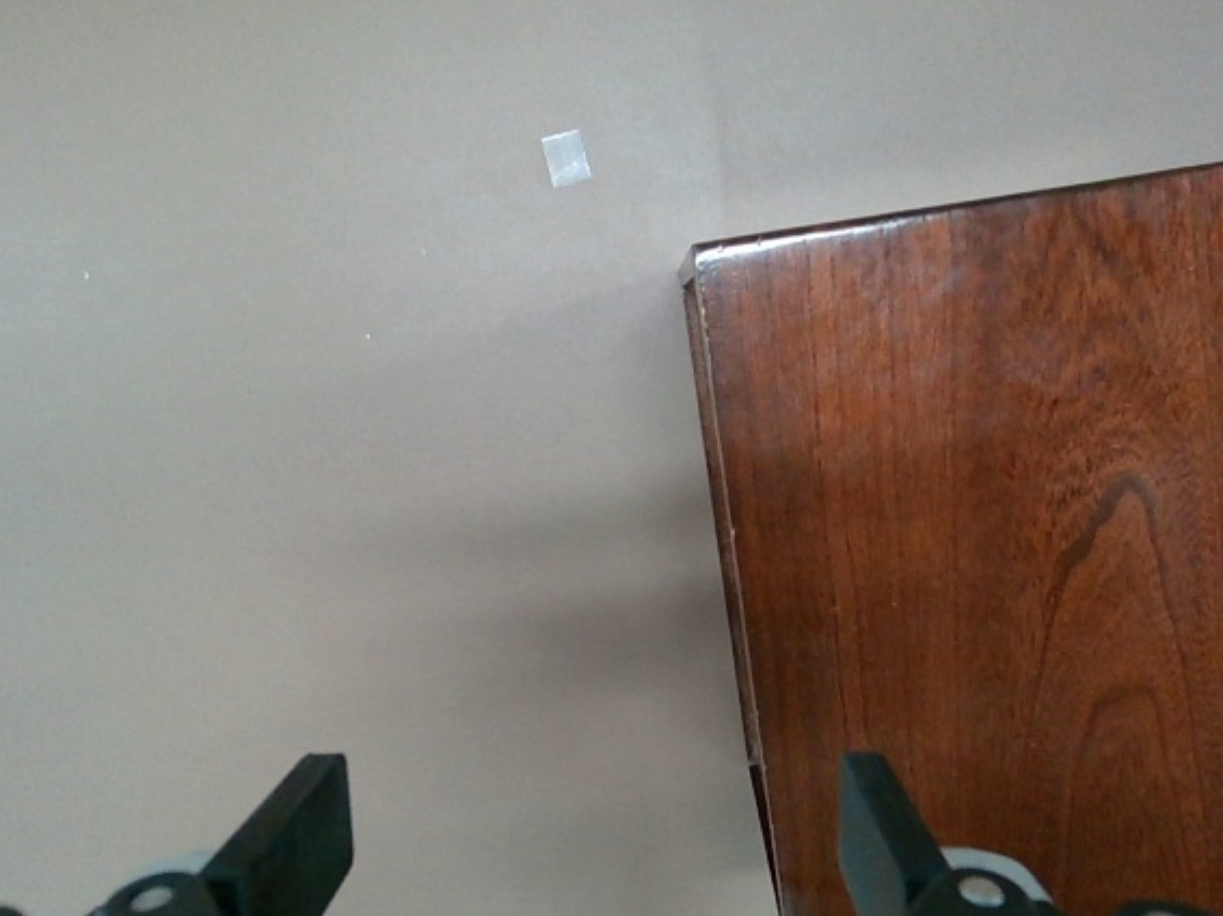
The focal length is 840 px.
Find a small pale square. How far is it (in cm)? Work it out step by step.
Location: (565, 158)
Opposite edges: (559, 132), (573, 185)
Size in the image = sqrt((573 - 559)^2 + (185 - 132)^2) = 55 px
True size ≈ 3.1 cm
Depth = focal length * true size / size in the image = 840 * 3.1 / 55 = 47.3 cm
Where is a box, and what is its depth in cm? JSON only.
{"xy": [1008, 558], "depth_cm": 33.1}
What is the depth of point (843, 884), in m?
0.357
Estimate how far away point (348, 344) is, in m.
0.524
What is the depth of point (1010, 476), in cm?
32.5
